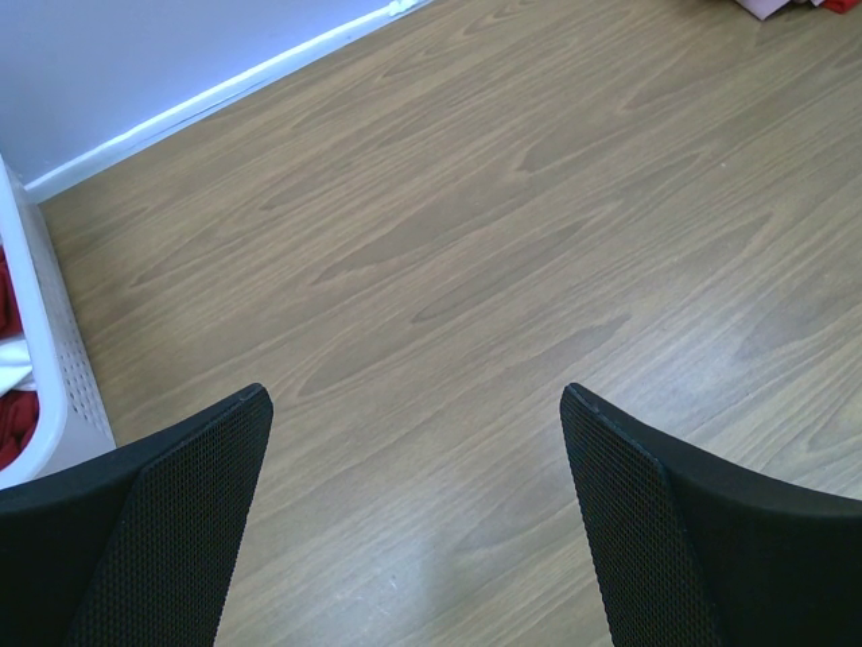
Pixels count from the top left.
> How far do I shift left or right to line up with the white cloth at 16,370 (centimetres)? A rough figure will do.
Left: 28cm.
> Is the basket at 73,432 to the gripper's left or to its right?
Left.
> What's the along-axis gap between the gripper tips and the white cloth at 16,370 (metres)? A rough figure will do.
0.12m.
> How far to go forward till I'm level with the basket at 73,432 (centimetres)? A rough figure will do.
6cm.
